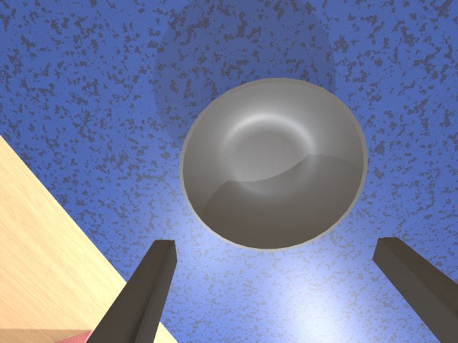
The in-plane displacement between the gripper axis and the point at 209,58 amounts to 0.034 meters left and 0.080 meters up.
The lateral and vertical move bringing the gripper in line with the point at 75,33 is 0.138 meters left and 0.097 meters up.
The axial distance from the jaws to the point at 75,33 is 0.128 meters.
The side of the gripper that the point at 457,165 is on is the right.
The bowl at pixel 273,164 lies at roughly 0.196 meters from the camera.
